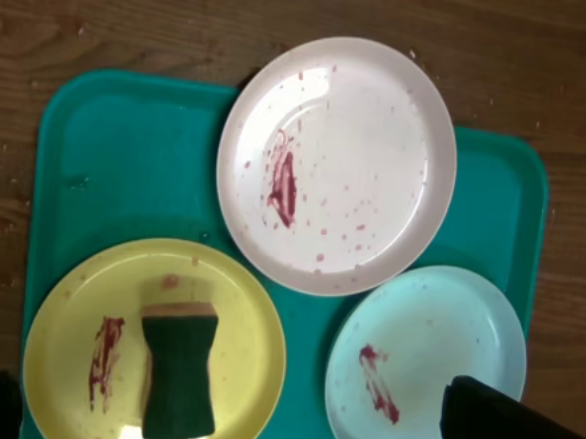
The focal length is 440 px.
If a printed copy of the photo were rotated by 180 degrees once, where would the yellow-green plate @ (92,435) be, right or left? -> right
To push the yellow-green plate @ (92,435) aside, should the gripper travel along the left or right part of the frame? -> left
